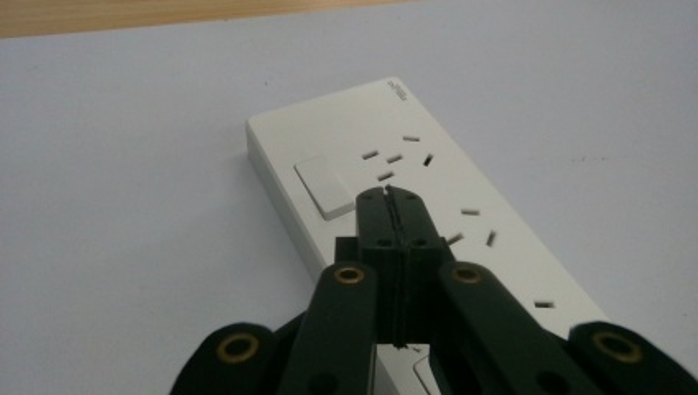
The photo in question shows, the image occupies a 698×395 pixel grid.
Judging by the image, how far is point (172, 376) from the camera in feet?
0.410

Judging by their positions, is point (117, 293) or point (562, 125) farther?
point (562, 125)

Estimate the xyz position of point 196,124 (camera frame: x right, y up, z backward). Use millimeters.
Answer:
(-80, 38, -186)

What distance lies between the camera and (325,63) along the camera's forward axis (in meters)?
0.226

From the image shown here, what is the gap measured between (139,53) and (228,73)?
5.3cm

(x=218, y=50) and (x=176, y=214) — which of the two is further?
(x=218, y=50)

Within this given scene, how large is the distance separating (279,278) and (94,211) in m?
0.085

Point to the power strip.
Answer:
[428, 204]

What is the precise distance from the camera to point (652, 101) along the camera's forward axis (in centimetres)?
25.6

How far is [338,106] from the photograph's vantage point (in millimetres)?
173

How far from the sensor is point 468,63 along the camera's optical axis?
0.815ft

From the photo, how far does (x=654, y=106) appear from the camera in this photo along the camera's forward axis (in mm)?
253

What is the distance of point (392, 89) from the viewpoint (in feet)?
0.607

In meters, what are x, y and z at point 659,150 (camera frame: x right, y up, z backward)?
(0.200, 0.030, -0.228)

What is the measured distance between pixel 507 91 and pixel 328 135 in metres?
0.145

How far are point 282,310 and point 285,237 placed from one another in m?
0.032

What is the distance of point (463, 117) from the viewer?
0.219 m

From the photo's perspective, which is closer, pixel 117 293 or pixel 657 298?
pixel 117 293
